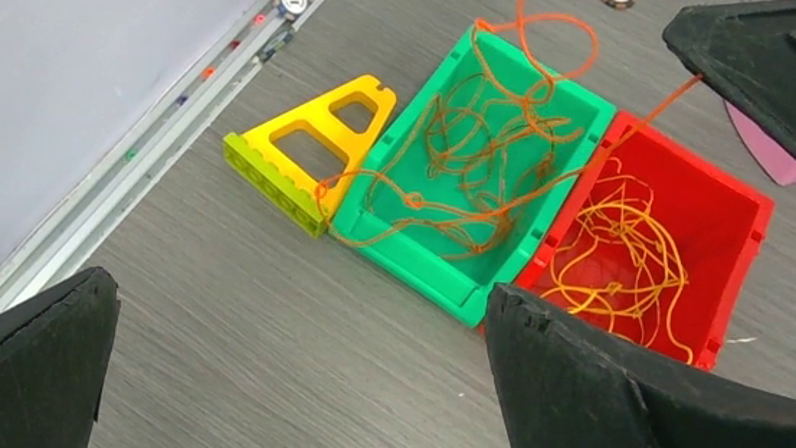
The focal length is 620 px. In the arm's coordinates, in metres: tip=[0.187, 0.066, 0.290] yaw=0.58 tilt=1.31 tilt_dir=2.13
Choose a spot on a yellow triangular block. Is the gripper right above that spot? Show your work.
Yellow triangular block: pixel (288, 183)
Where the gripper would land: (272, 433)
Offset right in the picture ~ 0.006 m
Offset up in the picture ~ 0.167 m
Picture right, in the arm's axes = (cos(yaw), sin(yaw)) = (cos(0.58), sin(0.58)) = (0.836, 0.548)
Picture up, in the arm's axes = (-sin(yaw), cos(yaw)) = (-0.548, 0.836)
Move = offset right * picture right + offset up * picture up = 0.006 * (0.836, 0.548) + 0.167 * (-0.548, 0.836) = (-0.087, 0.143) m
Goal = tip + move = (0.187, 0.066) + (-0.087, 0.143) = (0.100, 0.209) m
Distance to move = sqrt((-0.087)**2 + 0.143**2) = 0.167 m
Lined up (within 0.02 m)? 0.167 >= 0.02, so no
